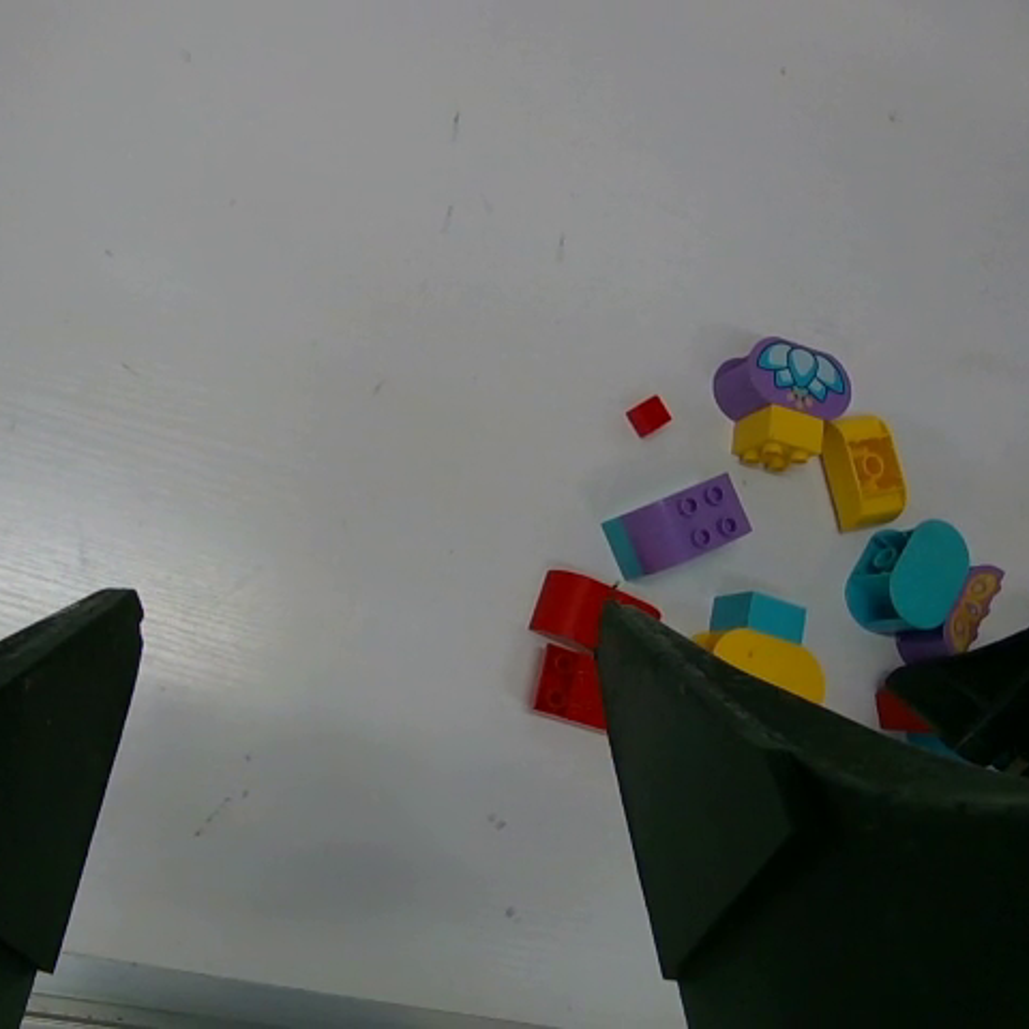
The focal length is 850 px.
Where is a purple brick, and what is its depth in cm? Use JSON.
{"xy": [699, 519], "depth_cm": 39.7}
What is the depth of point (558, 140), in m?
0.464
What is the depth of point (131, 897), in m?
0.344
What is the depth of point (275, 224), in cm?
41.3
